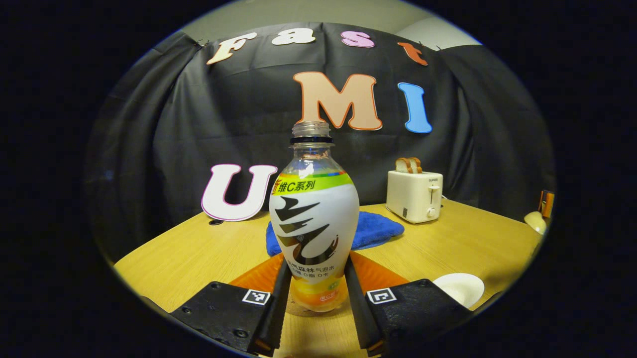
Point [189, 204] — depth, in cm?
54.8
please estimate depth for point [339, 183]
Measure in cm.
8.5
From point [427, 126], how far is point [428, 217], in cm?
50.0
